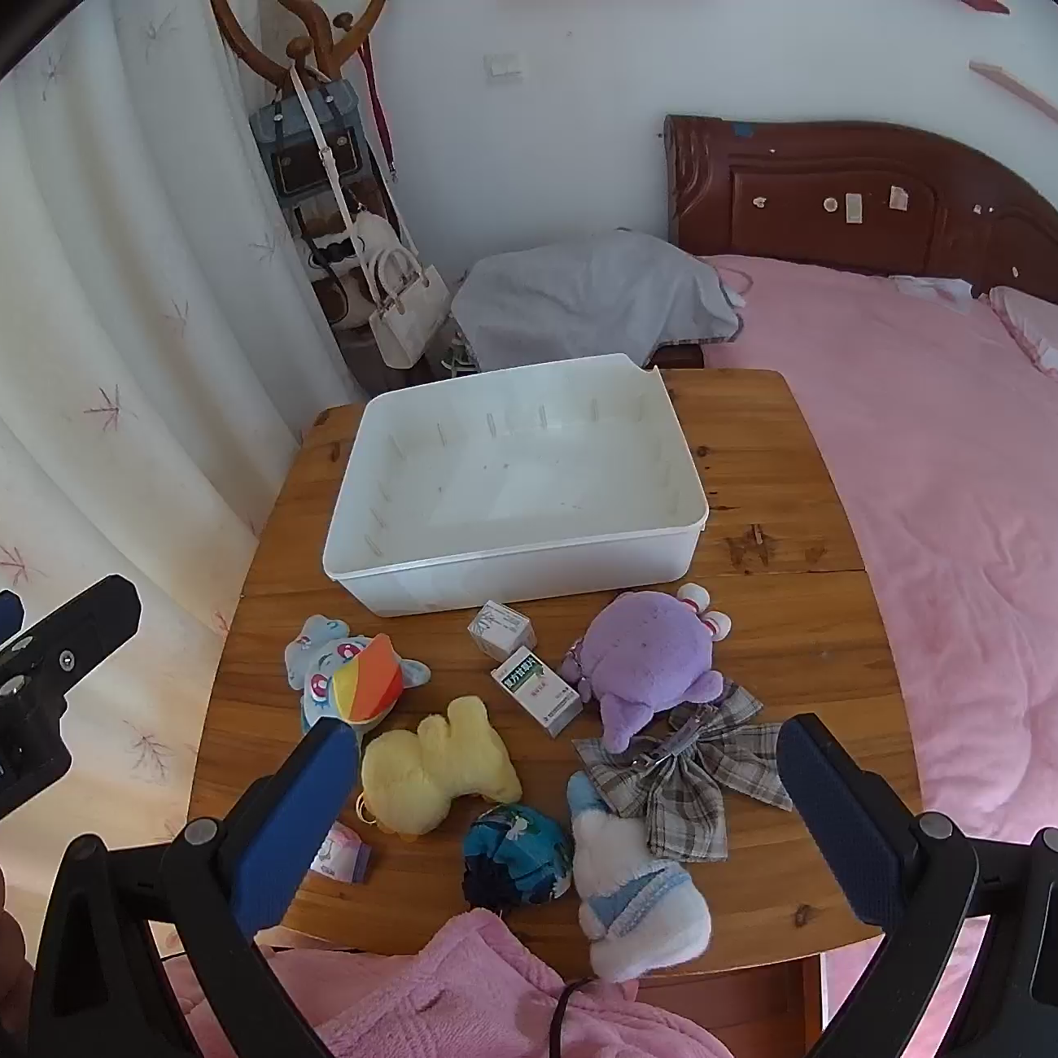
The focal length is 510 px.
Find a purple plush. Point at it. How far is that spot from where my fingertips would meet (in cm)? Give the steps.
Where the fingertips would meet: at (572, 714), depth ≈ 12.9 cm
Purple plush: at (652, 660), depth ≈ 33.1 cm
Ahead = object depth - fingertip depth = 33.1 - 12.9 = 20.2 cm
Right of the fingertips ≈ 5.5 cm
Down from the fingertips ≈ 2.0 cm
Total distance = √(ahead² + right² + down²) = √(20.2² + 5.5² + 2.0²) = 21.0 cm
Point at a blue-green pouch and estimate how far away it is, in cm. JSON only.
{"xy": [518, 847], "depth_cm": 29.3}
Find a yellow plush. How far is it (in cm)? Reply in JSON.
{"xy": [432, 766], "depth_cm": 32.3}
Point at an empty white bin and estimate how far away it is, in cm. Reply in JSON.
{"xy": [513, 481], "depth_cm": 51.3}
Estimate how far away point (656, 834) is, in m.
0.272
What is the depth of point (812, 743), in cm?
9.1
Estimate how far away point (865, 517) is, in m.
0.599
